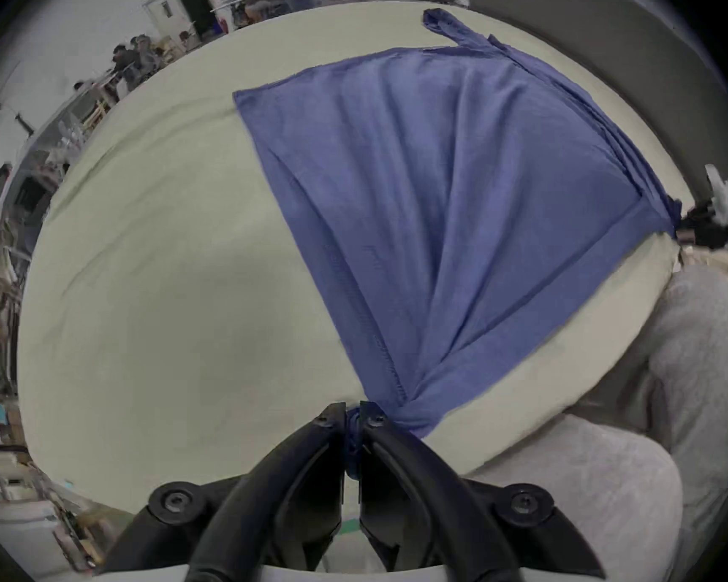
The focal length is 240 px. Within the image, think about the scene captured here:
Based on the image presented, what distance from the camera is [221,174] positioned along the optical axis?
0.548ft

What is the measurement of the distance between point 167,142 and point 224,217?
0.187 m

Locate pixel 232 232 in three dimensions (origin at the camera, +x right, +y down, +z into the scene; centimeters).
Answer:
(-9.8, -4.5, 15.9)

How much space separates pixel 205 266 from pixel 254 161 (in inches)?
3.83

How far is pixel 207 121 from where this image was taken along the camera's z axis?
0.194m

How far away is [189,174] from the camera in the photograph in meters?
0.169

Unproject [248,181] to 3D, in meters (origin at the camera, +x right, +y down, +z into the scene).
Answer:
(-0.091, -0.089, 0.167)

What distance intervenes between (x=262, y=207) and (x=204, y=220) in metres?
0.053

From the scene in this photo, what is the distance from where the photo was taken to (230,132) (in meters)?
0.181

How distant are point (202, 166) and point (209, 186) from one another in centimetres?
3.2

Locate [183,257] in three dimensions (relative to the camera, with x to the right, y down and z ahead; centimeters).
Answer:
(-14.4, -2.9, 15.6)

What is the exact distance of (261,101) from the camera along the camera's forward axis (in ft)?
0.623

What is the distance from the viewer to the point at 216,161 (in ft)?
0.560

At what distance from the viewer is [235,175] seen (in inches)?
6.59

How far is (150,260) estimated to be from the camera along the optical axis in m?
0.151

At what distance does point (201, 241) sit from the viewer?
0.158 m

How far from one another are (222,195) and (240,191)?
0.055 ft

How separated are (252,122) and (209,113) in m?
0.094
